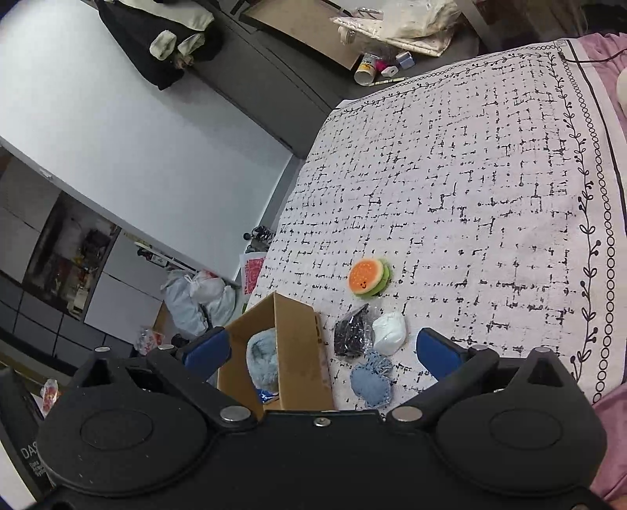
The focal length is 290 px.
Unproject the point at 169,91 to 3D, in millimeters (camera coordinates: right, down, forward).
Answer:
(-796, -870, 1192)

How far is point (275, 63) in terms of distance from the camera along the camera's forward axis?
1.129 metres

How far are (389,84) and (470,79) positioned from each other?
31.0 centimetres

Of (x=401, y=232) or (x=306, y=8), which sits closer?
(x=401, y=232)

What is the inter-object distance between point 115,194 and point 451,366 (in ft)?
4.712

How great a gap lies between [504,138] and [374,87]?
20.53 inches

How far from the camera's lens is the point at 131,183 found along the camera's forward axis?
1124 mm

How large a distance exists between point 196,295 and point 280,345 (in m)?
1.214

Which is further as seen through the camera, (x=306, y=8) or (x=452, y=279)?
(x=306, y=8)

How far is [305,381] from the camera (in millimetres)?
335

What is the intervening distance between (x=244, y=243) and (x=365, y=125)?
44.01 inches

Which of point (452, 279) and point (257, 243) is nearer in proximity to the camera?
point (452, 279)

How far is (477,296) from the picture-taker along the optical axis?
272mm

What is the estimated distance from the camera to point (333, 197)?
21.50 inches

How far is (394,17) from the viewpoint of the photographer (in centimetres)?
59.0

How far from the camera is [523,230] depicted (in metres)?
0.256

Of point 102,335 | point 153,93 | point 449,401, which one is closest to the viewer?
point 449,401

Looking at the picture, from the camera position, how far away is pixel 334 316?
0.431 m

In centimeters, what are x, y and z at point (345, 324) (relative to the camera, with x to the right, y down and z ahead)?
(3.0, 8.6, 37.5)

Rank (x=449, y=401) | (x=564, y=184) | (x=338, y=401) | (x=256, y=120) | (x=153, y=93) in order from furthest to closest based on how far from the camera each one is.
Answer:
(x=256, y=120) > (x=153, y=93) > (x=338, y=401) > (x=564, y=184) > (x=449, y=401)

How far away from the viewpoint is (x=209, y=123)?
1.375m

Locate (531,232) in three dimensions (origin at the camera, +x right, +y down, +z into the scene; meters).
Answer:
(0.218, -0.027, 0.249)

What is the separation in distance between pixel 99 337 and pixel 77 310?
0.551 m
